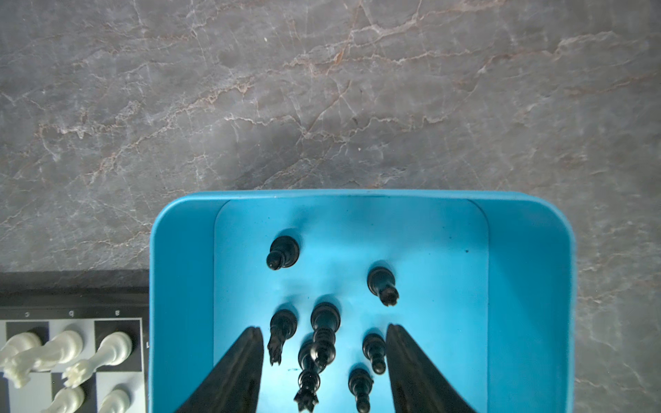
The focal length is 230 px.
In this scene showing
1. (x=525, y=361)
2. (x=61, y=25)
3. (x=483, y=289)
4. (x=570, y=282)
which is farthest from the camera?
(x=61, y=25)

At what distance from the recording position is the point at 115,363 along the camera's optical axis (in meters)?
0.14

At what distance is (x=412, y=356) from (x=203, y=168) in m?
0.16

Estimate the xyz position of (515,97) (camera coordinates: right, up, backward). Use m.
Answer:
(0.125, 0.065, -0.150)

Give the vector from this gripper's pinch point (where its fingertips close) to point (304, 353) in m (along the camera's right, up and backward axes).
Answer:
(-0.010, -0.038, -0.053)

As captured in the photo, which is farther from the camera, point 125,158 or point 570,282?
point 125,158

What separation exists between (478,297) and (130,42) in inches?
11.42

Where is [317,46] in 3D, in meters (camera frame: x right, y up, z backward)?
(-0.003, 0.101, -0.158)

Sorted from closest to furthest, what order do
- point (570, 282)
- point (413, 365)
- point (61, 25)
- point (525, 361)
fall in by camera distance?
1. point (413, 365)
2. point (570, 282)
3. point (525, 361)
4. point (61, 25)

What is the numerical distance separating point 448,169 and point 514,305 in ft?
0.26

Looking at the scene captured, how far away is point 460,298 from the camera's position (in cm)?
15.0

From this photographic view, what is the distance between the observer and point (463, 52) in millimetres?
152

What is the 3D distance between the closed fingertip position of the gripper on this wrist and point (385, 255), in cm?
7.4

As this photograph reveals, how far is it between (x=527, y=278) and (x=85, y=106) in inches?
11.70

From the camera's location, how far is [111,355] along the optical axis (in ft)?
0.46

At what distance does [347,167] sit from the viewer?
0.16 meters

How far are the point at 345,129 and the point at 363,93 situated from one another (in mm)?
26

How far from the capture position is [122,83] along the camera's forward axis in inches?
6.55

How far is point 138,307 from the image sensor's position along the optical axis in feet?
0.48

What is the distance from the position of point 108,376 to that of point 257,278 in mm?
110

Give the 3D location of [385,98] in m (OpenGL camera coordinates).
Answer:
(0.042, 0.066, -0.155)

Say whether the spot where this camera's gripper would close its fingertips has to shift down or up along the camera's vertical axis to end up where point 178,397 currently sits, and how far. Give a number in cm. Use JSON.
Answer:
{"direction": "down", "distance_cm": 4.4}

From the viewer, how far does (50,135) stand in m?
0.17

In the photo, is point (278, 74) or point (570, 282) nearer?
point (570, 282)

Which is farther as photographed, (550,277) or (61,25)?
(61,25)

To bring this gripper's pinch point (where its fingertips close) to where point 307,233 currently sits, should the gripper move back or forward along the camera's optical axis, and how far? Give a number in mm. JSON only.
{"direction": "forward", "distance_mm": 60}

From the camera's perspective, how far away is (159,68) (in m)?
0.17
